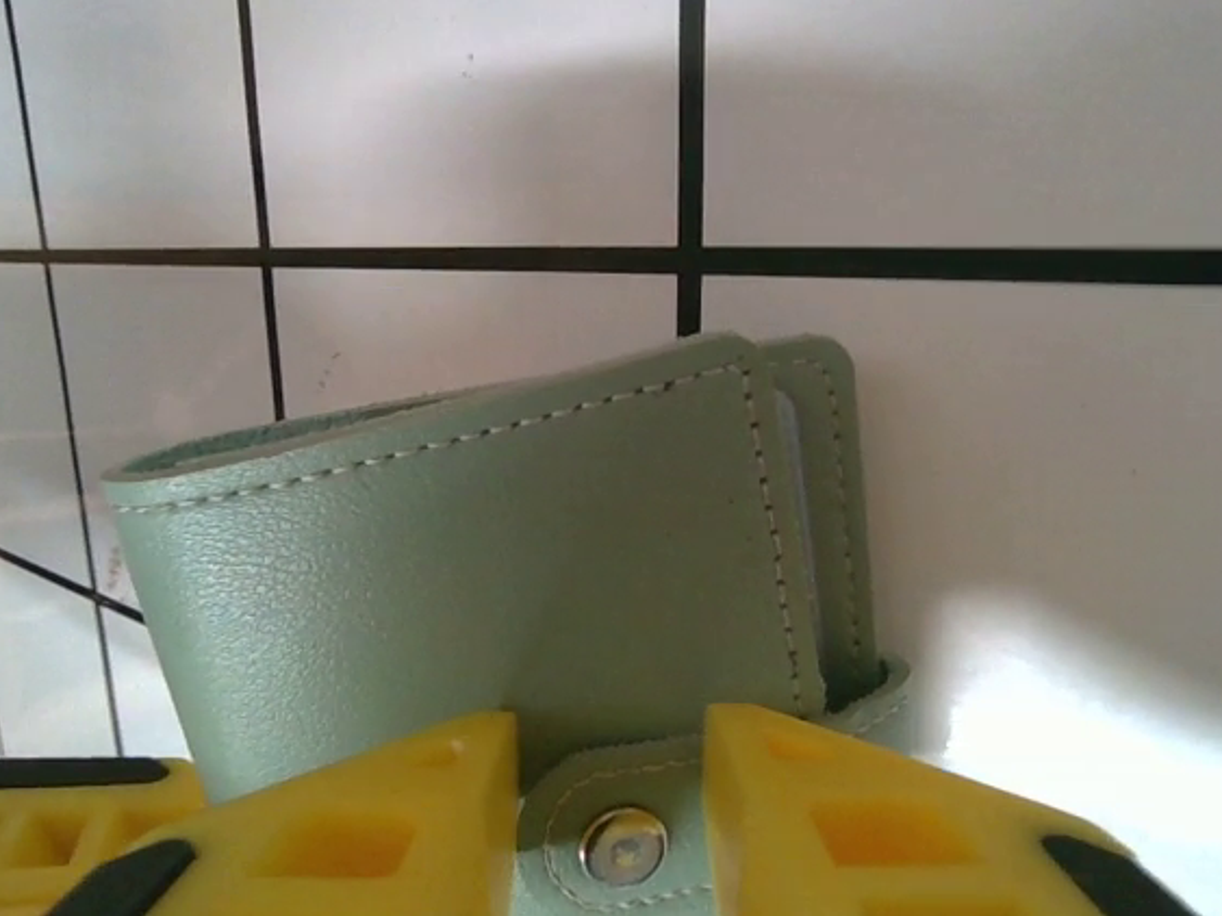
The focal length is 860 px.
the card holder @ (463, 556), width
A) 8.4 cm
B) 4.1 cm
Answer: B
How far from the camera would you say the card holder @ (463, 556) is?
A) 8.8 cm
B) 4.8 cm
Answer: A
